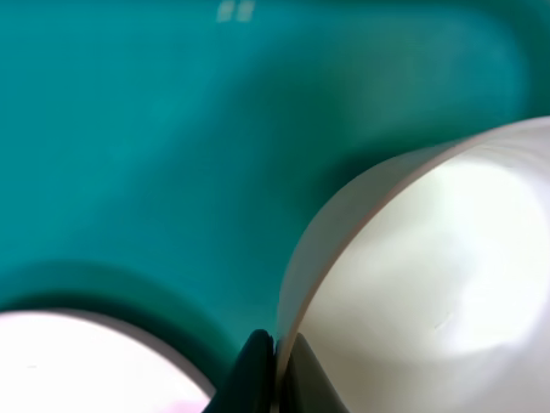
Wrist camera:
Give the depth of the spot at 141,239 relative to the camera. About 18.2cm.
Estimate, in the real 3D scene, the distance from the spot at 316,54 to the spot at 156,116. About 7.3cm.
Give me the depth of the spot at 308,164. About 16.7cm.
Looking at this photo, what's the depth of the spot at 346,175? About 16.6cm.
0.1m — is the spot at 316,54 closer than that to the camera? No.
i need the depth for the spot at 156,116 About 17.1cm.
